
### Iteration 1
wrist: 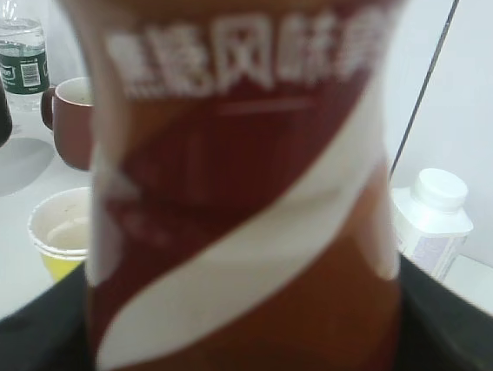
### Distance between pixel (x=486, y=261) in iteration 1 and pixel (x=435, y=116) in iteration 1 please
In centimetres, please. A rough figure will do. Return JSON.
{"result_cm": 16}


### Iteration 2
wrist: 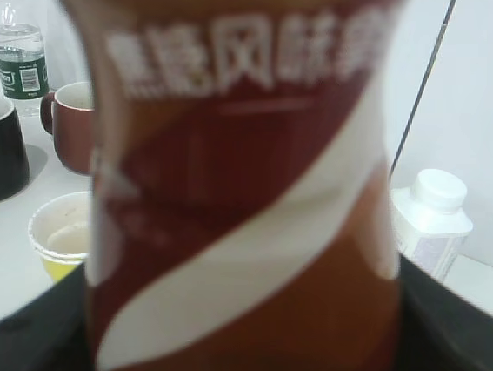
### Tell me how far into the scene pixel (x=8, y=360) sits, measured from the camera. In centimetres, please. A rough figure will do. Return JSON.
{"result_cm": 6}

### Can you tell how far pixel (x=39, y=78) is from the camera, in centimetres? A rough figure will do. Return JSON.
{"result_cm": 54}

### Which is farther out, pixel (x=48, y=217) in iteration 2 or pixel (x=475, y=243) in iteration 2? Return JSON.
{"result": "pixel (x=475, y=243) in iteration 2"}

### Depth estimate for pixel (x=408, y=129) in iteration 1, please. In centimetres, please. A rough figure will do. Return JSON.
{"result_cm": 46}

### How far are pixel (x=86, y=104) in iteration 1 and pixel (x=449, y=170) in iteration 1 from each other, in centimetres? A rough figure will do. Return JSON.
{"result_cm": 40}

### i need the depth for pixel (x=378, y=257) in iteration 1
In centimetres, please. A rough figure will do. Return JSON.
{"result_cm": 10}

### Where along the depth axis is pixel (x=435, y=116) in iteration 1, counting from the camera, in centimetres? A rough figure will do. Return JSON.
{"result_cm": 44}

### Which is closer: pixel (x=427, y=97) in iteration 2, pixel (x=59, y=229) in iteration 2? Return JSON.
{"result": "pixel (x=59, y=229) in iteration 2"}

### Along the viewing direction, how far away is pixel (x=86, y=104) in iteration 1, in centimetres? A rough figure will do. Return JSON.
{"result_cm": 48}

